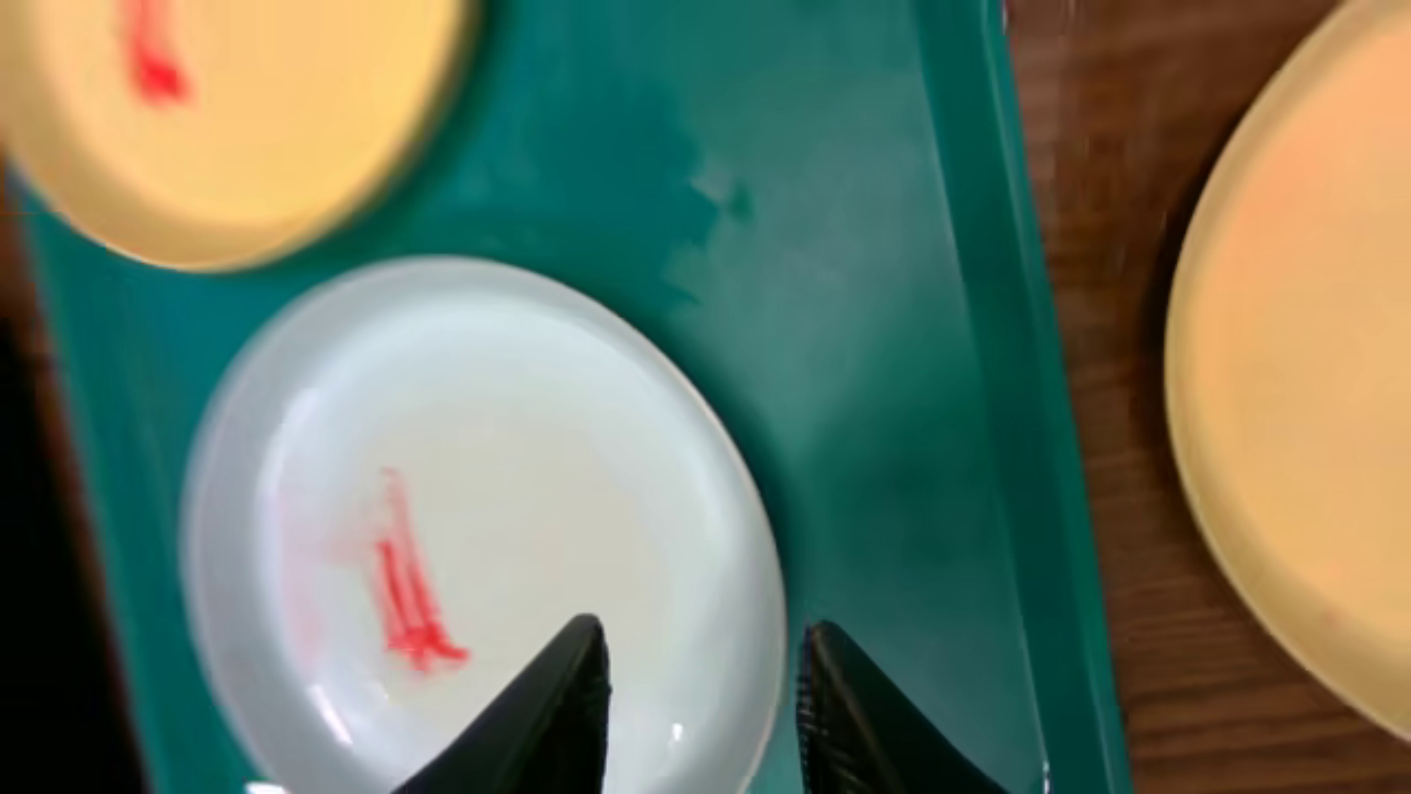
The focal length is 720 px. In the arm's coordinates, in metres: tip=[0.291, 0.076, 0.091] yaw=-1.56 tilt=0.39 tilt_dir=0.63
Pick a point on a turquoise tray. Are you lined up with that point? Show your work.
Turquoise tray: pixel (737, 162)
Spot straight below the gripper: (787, 483)
Gap right in the picture: about -0.015 m
Gap up in the picture: about 0.085 m
Picture right, in the arm's axes = (cos(yaw), sin(yaw)) = (cos(-1.56), sin(-1.56)) = (0.011, -1.000)
Picture up, in the arm's axes = (-sin(yaw), cos(yaw)) = (1.000, 0.011)
Move = gap right * picture right + gap up * picture up = -0.015 * (0.011, -1.000) + 0.085 * (1.000, 0.011) = (0.085, 0.016) m
Goal = tip + move = (0.291, 0.076) + (0.085, 0.016) = (0.376, 0.092) m
Distance to move = sqrt(0.085^2 + 0.016^2) = 0.086 m
Lined up (within 0.02 m)? 0.086 >= 0.02, so no
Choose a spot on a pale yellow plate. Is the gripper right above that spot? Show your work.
Pale yellow plate: pixel (1290, 301)
Spot straight below the gripper: (787, 483)
Gap right in the picture: about 0.111 m
Gap up in the picture: about 0.049 m
Picture right, in the arm's axes = (cos(yaw), sin(yaw)) = (cos(-1.56), sin(-1.56)) = (0.011, -1.000)
Picture up, in the arm's axes = (-sin(yaw), cos(yaw)) = (1.000, 0.011)
Move = gap right * picture right + gap up * picture up = 0.111 * (0.011, -1.000) + 0.049 * (1.000, 0.011) = (0.050, -0.110) m
Goal = tip + move = (0.291, 0.076) + (0.050, -0.110) = (0.341, -0.034) m
Distance to move = sqrt(0.050^2 + (-0.110)^2) = 0.121 m
Lined up (within 0.02 m)? 0.121 >= 0.02, so no
